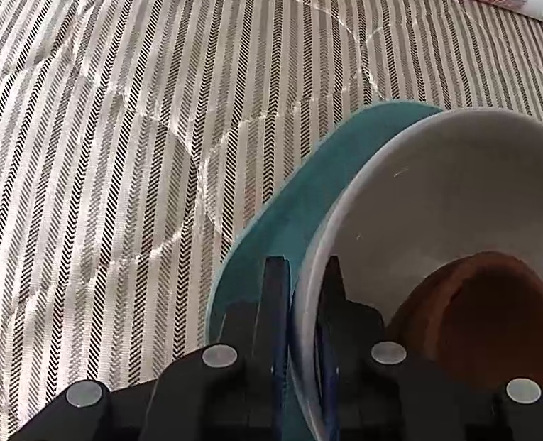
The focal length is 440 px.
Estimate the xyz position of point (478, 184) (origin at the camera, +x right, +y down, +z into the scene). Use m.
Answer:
(0.069, -0.010, 0.134)

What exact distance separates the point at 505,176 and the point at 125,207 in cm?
14.2

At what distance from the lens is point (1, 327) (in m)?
0.144

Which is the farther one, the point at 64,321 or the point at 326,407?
the point at 64,321

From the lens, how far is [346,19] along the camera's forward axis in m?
0.220

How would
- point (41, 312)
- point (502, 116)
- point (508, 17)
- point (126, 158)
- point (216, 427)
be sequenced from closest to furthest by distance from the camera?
point (216, 427) → point (502, 116) → point (41, 312) → point (126, 158) → point (508, 17)

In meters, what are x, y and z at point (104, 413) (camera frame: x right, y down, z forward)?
(-0.030, 0.035, 0.069)

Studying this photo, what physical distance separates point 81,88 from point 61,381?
0.412 feet

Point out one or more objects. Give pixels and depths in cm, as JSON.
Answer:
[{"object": "white bowl", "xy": [455, 190], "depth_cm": 13.4}]

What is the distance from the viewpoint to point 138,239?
0.541 feet

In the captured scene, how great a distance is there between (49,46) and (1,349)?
141 mm

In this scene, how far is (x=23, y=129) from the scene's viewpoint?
0.168m

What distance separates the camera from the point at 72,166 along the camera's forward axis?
168 mm

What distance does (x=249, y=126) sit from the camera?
0.619ft

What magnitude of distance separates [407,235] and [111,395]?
0.318 ft

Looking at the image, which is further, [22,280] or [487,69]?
[487,69]

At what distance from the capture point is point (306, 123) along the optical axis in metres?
0.195

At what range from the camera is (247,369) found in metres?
0.081
